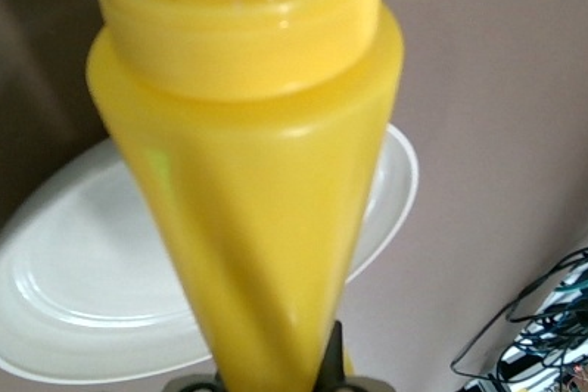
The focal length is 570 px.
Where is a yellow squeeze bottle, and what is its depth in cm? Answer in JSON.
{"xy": [246, 56], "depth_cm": 9.4}
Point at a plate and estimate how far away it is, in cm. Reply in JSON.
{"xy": [77, 302], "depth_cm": 26.2}
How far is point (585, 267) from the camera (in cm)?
67.1
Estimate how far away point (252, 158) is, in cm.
9.6
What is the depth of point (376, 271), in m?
0.418
